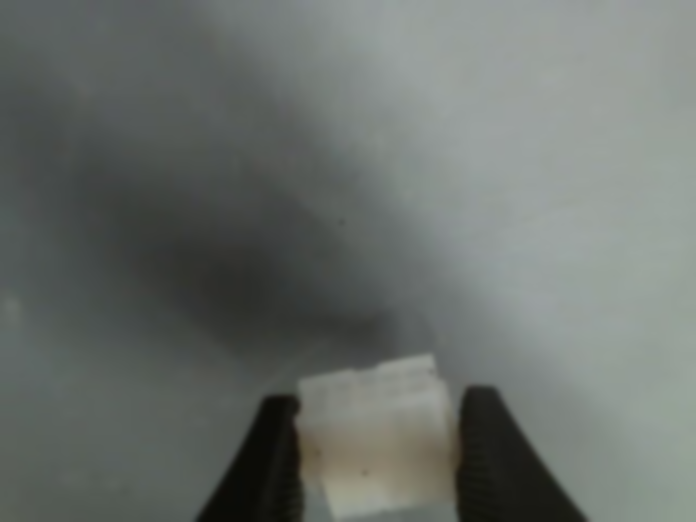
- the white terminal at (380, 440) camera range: 0.115 metres.
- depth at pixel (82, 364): 0.150 metres.
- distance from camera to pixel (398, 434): 0.115 metres.
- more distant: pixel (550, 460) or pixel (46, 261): Pixel (550, 460).
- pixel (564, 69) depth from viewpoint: 0.129 metres.
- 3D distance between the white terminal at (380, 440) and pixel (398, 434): 0.003 metres.
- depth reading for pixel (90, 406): 0.154 metres.
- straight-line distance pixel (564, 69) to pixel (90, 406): 0.126 metres.
